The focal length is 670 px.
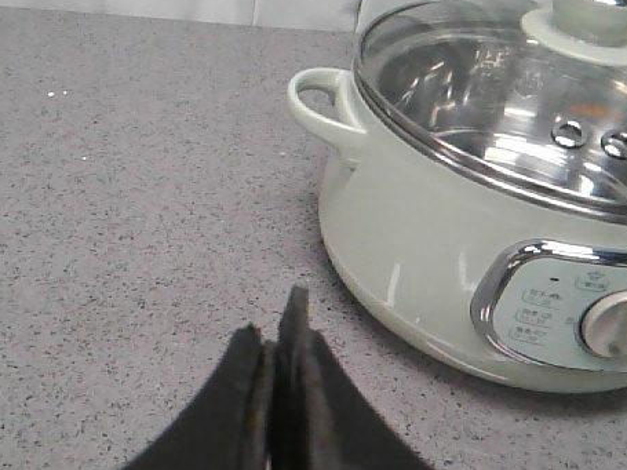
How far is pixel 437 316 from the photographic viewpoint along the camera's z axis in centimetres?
35.1

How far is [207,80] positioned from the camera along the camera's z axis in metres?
0.631

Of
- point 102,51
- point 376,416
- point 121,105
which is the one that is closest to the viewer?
point 376,416

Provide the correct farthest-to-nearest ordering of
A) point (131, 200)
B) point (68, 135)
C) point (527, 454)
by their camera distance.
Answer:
1. point (68, 135)
2. point (131, 200)
3. point (527, 454)

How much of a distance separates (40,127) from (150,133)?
0.086m

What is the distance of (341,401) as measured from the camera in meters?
0.096

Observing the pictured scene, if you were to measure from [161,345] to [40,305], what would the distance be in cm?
7.7

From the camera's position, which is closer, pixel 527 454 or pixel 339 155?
pixel 527 454

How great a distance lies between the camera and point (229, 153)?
54.0 centimetres

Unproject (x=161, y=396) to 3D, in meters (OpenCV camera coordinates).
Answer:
(-0.079, 0.084, 0.352)

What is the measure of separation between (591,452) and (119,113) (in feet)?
1.404

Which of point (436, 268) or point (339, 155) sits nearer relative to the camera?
point (436, 268)

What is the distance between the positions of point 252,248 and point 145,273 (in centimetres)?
7.4

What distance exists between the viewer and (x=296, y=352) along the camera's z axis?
0.115 meters

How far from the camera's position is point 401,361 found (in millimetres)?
393

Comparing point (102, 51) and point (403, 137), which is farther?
point (102, 51)

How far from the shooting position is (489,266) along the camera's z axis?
0.322m

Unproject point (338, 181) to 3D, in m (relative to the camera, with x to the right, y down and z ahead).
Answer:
(0.014, -0.031, 0.390)

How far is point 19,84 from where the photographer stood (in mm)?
581

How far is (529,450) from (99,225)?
0.296m

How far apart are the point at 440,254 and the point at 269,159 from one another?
238mm

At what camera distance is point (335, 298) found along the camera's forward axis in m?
0.426

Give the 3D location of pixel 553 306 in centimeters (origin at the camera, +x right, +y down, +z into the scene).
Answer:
(10.9, 3.3, 31.5)
